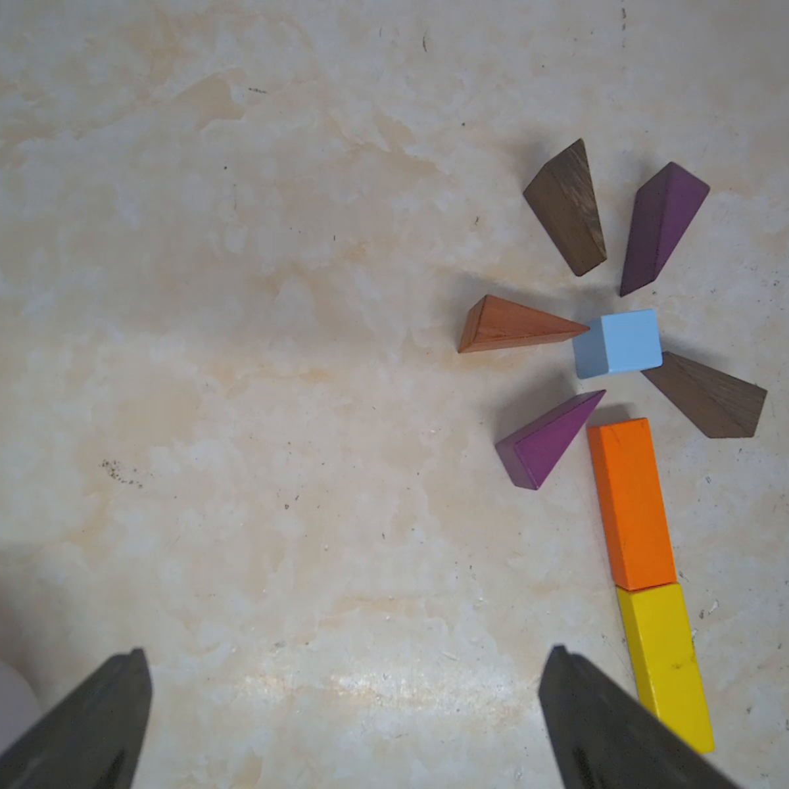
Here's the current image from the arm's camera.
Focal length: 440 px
In the photo, the light-blue cube is found to the right of the gripper.
The distance separating the yellow bar located at (x=653, y=609) from the fingertips is 9.4 inches.
The orange bar located at (x=622, y=453) sits 8.9 inches from the gripper's fingertips.
For the arm to point straight at the light-blue cube, its up/down shift in the gripper's own frame is 0.5 inches up.
